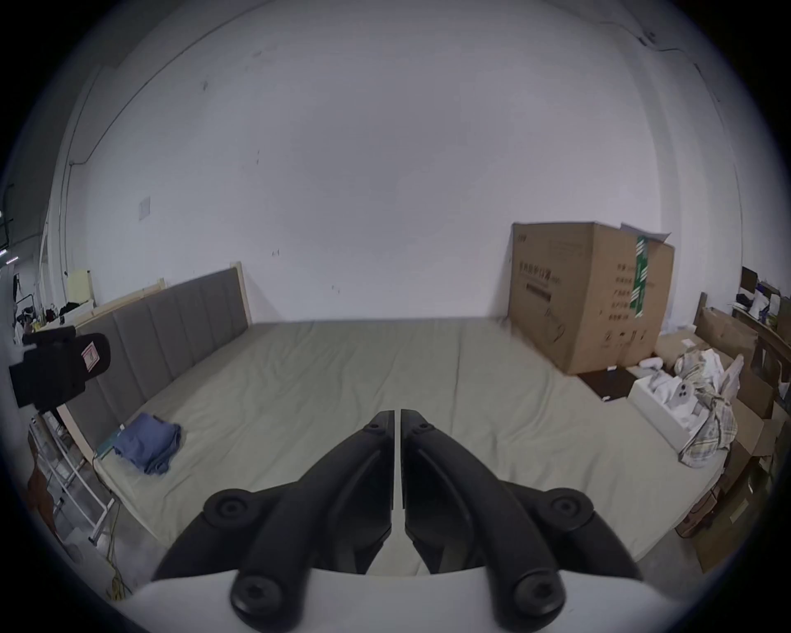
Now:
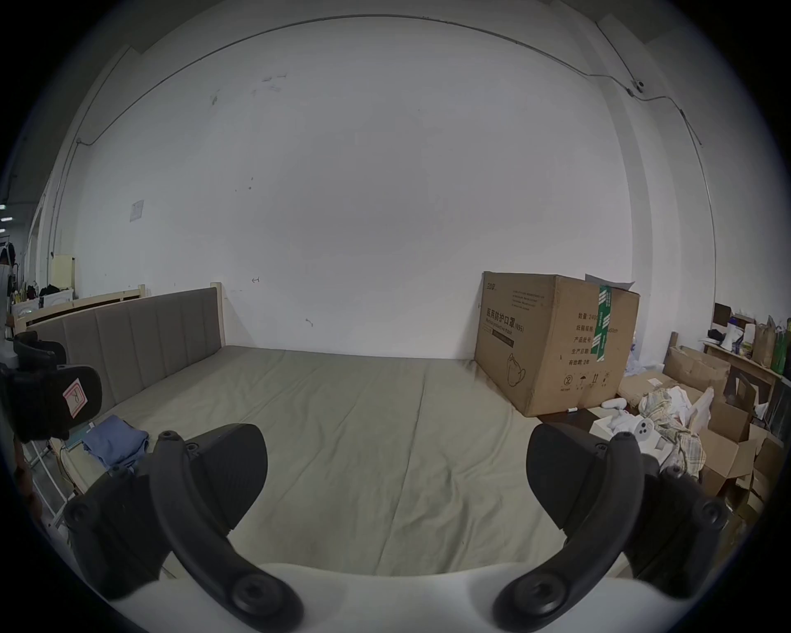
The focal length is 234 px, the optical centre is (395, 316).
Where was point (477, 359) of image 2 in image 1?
[511, 316]
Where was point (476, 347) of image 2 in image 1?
[510, 303]
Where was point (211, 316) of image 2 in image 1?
[234, 297]
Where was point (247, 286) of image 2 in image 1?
[268, 261]
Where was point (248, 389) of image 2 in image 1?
[279, 364]
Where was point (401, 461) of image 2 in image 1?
[444, 427]
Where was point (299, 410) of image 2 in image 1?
[334, 380]
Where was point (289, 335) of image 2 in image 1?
[316, 305]
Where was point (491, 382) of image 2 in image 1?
[528, 339]
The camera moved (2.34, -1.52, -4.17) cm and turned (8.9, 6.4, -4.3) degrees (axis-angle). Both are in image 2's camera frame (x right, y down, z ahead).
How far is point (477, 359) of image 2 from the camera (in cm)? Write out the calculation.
Same point in image 1: (511, 316)
Lens distortion: too large to triangulate
Estimated depth ~ 123.0 cm
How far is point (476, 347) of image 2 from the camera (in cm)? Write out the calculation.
Same point in image 1: (510, 303)
Lens distortion: too large to triangulate
Estimated depth ~ 125.2 cm
